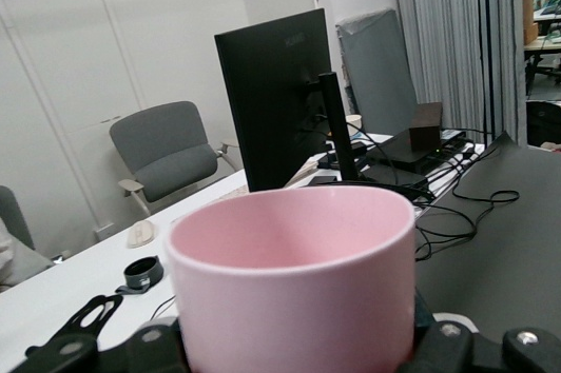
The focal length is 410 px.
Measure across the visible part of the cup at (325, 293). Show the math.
Physical span ≈ 6.1 cm
Edge pixels: (175, 293), (413, 293)
Apparent span = 413 - 175 = 238 px
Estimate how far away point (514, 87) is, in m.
1.304
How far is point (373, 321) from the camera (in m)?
0.096
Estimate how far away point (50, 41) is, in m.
1.851
